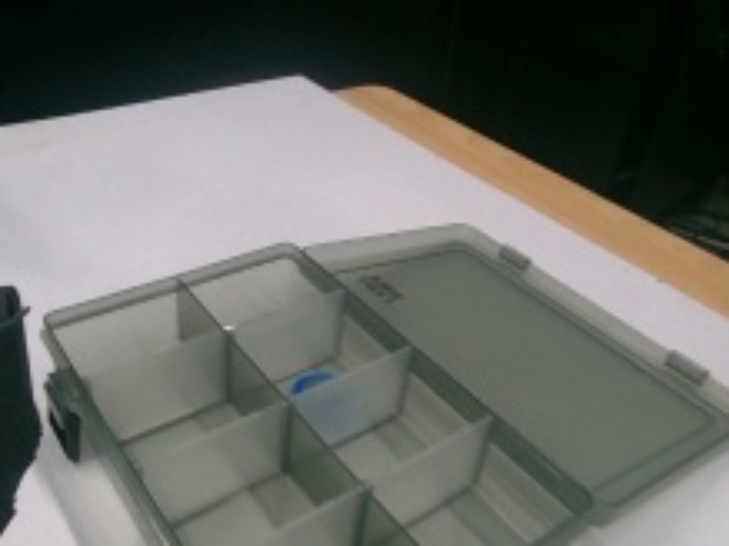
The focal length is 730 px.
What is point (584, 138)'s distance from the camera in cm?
162.8

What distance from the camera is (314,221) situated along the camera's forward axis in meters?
0.484

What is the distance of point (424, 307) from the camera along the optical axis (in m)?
0.398

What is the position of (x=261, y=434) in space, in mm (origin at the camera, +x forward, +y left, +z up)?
(278, 40, -62)

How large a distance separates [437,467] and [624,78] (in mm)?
1426

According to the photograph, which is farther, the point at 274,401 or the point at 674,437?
the point at 674,437

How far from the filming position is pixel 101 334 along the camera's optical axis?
1.063ft

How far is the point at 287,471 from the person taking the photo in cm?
29.9

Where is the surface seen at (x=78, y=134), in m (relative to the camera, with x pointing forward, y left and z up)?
(0.550, 0.224, 0.108)

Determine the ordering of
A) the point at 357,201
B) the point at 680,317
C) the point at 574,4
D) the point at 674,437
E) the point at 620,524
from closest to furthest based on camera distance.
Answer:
the point at 620,524, the point at 674,437, the point at 680,317, the point at 357,201, the point at 574,4

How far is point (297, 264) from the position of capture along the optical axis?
0.375 m

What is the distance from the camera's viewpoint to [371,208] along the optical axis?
19.95 inches

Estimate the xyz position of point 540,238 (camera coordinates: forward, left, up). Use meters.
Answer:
(0.495, -0.118, 0.024)

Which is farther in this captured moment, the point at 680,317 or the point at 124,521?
the point at 680,317

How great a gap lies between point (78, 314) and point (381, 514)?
15.8cm

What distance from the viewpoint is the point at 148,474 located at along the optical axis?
0.249 meters

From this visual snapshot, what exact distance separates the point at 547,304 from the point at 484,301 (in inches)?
1.44

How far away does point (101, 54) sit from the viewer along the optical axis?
2.589 ft

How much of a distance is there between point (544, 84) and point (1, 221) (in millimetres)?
1396

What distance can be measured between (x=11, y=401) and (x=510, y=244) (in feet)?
1.406

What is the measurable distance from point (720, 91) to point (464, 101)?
560mm

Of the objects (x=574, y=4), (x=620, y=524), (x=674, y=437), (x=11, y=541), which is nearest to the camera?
(x=11, y=541)
